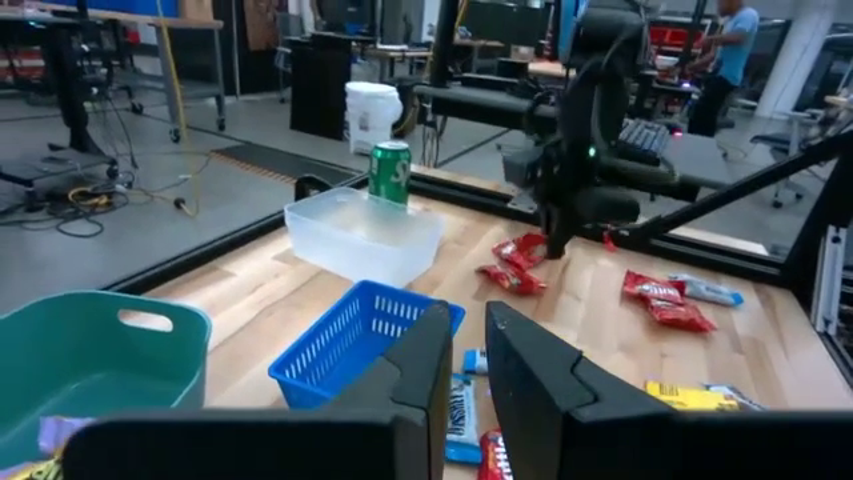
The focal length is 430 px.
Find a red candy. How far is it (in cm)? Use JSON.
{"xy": [520, 251], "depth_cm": 63.6}
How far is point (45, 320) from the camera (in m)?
0.326
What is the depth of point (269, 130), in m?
4.613
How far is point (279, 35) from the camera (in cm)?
557.5
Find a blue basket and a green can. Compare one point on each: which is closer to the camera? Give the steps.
Blue basket: pixel (377, 311), depth ≈ 44.1 cm
Green can: pixel (392, 154), depth ≈ 66.2 cm
Depths: 44.1 < 66.2
Closer: blue basket
